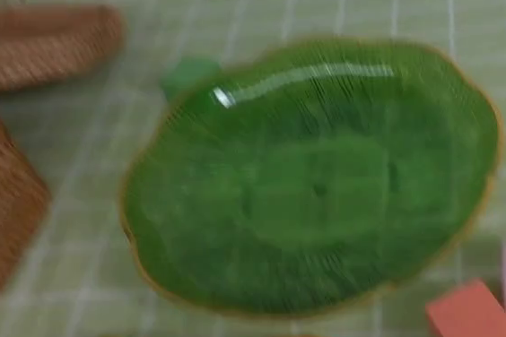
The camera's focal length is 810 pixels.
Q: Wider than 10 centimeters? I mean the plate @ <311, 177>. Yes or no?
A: yes
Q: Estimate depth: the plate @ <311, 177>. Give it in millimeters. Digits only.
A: 576
